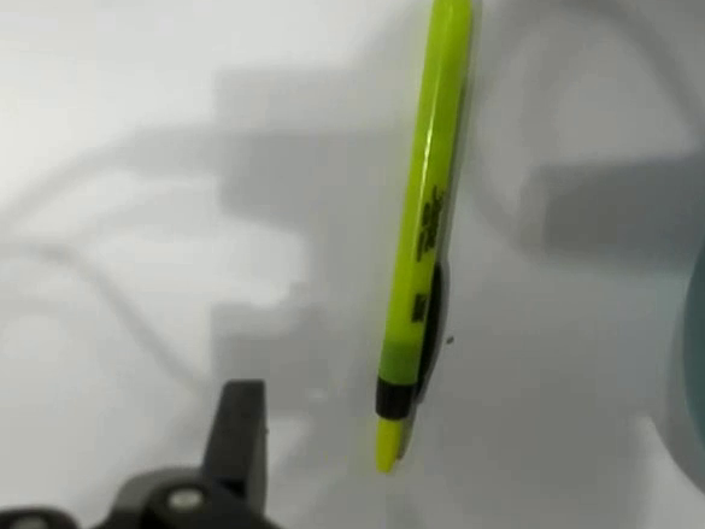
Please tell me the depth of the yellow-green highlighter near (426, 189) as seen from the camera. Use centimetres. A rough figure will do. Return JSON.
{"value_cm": 27}
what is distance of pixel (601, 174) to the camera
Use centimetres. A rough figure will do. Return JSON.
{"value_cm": 28}
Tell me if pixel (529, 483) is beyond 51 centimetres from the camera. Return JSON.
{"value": false}
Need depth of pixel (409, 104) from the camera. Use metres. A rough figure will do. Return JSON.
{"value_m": 0.27}
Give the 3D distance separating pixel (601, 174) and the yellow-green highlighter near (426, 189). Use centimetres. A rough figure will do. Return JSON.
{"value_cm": 6}
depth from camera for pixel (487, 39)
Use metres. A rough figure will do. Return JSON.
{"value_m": 0.27}
